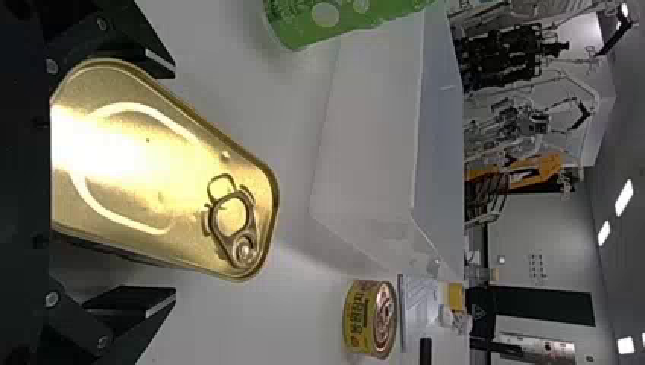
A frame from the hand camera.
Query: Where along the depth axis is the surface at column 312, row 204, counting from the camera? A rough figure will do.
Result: Maybe 0.28 meters.
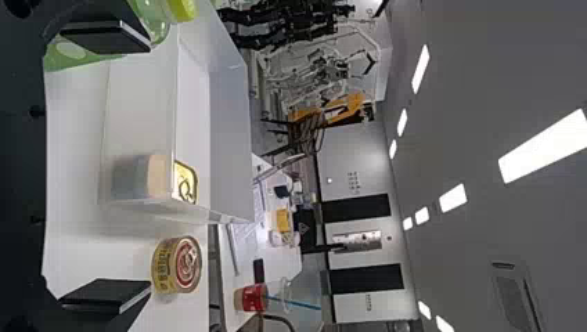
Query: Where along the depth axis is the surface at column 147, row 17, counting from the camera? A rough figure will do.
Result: Maybe 0.26 meters.
